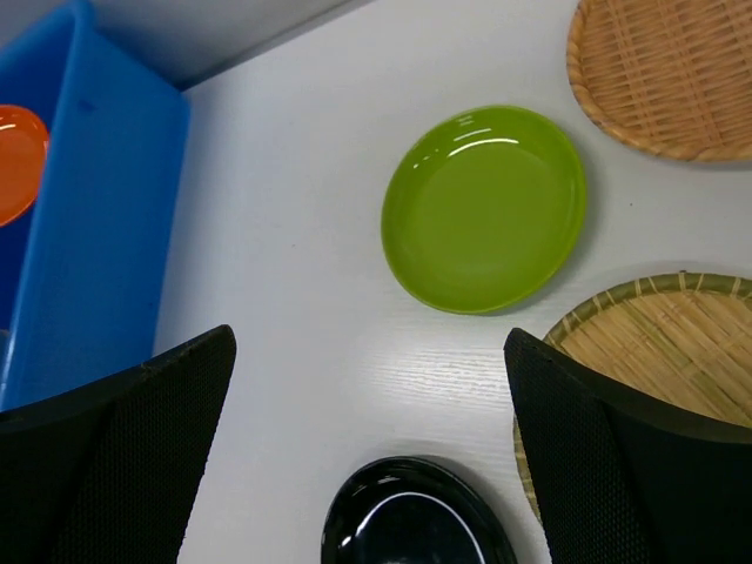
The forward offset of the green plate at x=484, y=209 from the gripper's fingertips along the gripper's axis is 16.9 centimetres.
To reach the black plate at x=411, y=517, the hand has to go right.
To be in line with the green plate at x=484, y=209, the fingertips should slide 7.5 centimetres right.
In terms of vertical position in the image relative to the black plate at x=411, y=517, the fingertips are further up.
